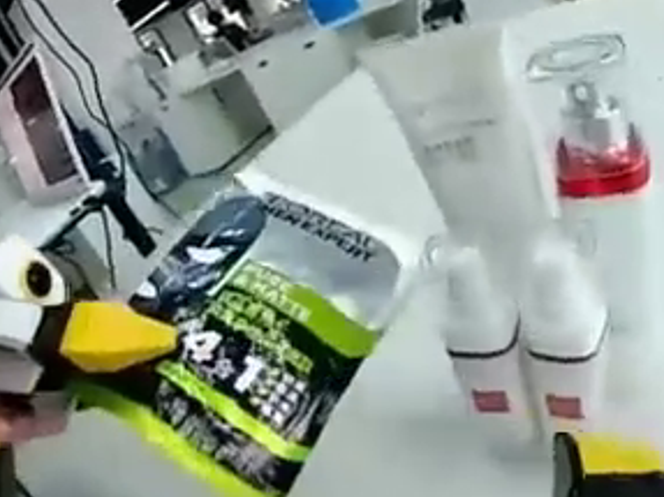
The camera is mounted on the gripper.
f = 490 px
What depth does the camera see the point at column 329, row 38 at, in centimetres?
264.3 cm
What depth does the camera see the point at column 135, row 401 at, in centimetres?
17.4 cm
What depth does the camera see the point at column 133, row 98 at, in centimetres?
366.0 cm
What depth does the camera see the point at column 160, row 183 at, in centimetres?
372.1 cm
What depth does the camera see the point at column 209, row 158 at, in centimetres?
368.2 cm
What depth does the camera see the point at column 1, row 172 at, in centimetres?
414.3 cm
